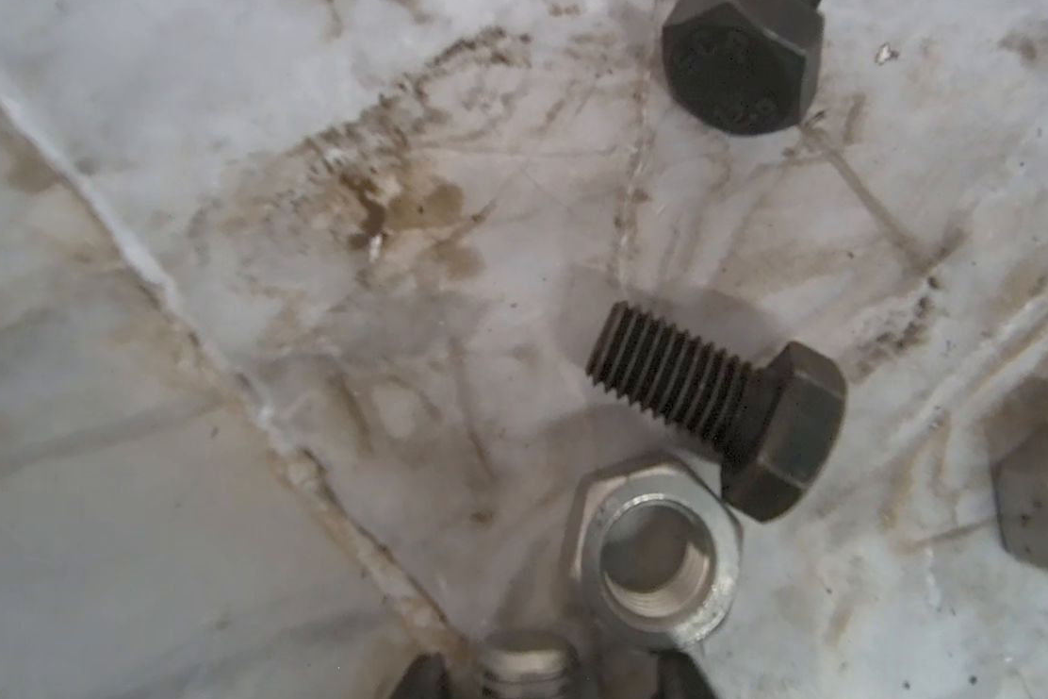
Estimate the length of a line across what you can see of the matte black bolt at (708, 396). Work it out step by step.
Physical size ≈ 3.3 cm
Edges: (598, 341), (828, 456)
Size in the image = √((828 - 598)² + (456 - 341)²) = 257 px
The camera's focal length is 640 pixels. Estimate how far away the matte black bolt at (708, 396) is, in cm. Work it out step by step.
Depth = focal length · physical size / size in the image = 640 · 3.3 / 257 = 8.2 cm
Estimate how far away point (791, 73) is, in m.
0.087
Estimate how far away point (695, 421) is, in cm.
8.8
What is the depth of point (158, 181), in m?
0.094
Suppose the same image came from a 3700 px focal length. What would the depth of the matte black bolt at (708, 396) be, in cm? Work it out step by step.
Depth = focal length · physical size / size in the image = 3700 · 3.3 / 257 = 47.5 cm
